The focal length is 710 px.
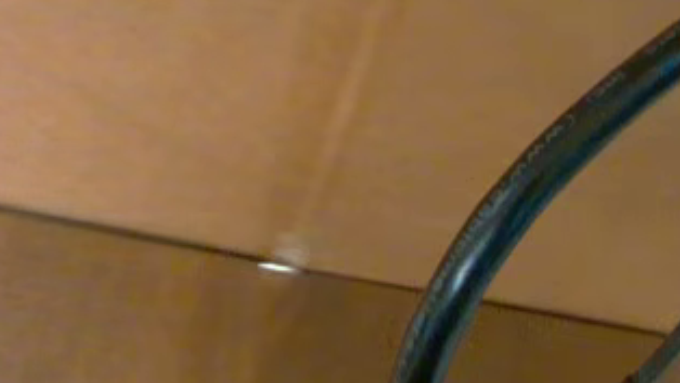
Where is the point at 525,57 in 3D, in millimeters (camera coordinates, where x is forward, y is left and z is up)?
(257, -69, 50)

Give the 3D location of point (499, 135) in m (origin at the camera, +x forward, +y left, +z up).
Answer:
(0.304, -0.070, 0.025)

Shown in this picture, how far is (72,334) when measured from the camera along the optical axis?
417 mm

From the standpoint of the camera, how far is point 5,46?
11.82 inches

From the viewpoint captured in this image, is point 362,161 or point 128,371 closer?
point 362,161

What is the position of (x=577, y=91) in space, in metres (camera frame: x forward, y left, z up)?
(0.268, -0.093, 0.039)

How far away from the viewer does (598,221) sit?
0.359 m

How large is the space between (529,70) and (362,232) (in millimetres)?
169

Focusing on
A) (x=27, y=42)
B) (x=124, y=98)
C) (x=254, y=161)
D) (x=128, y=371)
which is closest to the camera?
(x=27, y=42)

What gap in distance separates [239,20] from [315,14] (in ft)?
0.098

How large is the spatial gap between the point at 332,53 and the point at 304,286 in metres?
0.216

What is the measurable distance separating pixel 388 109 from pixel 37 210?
0.251 meters

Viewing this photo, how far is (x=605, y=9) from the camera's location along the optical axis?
0.229 m

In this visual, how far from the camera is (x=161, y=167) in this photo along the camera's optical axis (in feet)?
1.218

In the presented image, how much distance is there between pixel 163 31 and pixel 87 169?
0.449ft

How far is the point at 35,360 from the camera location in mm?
408

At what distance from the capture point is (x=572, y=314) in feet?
1.563

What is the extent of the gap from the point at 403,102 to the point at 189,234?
0.654 ft

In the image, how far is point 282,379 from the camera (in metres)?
0.426

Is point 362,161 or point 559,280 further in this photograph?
point 559,280

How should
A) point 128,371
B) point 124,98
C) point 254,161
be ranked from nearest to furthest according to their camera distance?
point 124,98, point 254,161, point 128,371

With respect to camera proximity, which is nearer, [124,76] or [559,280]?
[124,76]

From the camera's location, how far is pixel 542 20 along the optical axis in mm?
239
